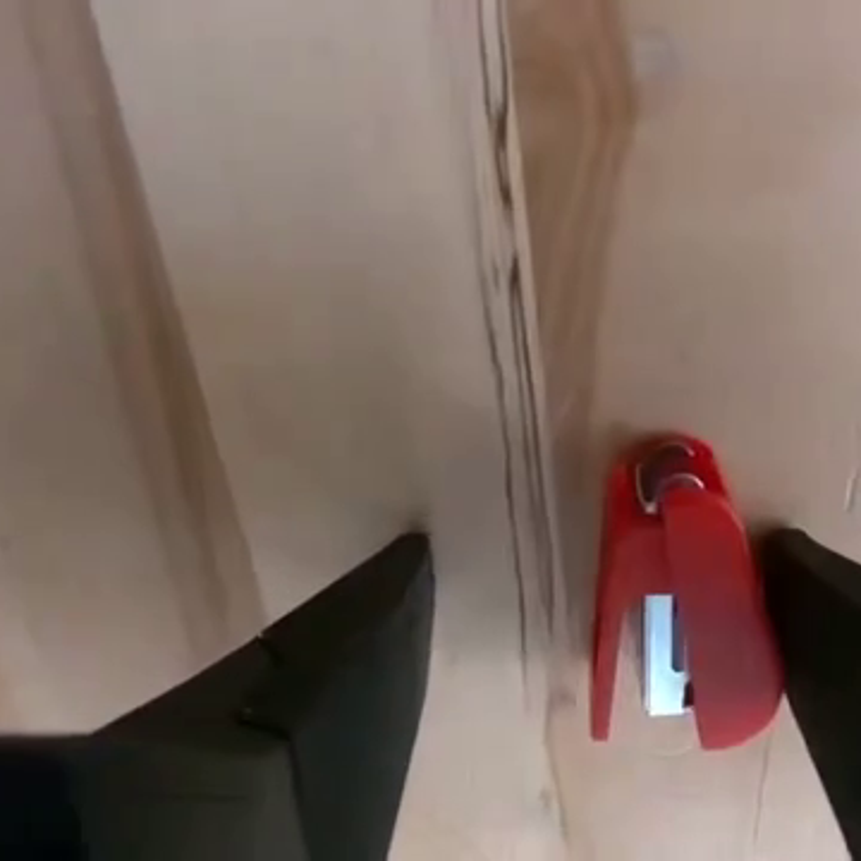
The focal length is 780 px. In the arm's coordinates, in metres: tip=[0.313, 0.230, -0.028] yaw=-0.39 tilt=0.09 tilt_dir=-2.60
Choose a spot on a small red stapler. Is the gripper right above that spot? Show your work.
Small red stapler: pixel (678, 594)
Going straight down, the gripper lands at: (612, 563)
Gap right in the picture ≈ 0.006 m
Gap up in the picture ≈ 0.012 m, ignoring height (the point only appears below the landing spot because of the viewpoint)
Picture right, in the arm's axes = (cos(yaw), sin(yaw)) = (cos(-0.39), sin(-0.39)) = (0.925, -0.380)
Picture up, in the arm's axes = (-sin(yaw), cos(yaw)) = (0.380, 0.925)
Move = gap right · picture right + gap up · picture up = 0.006 · (0.925, -0.380) + 0.012 · (0.380, 0.925) = (0.010, 0.009) m
Target = tip + move = (0.313, 0.230) + (0.010, 0.009) = (0.323, 0.239) m
Distance to move = √(0.010² + 0.009²) = 0.013 m
Lined up (within 0.02 m)? 0.013 < 0.02, so yes
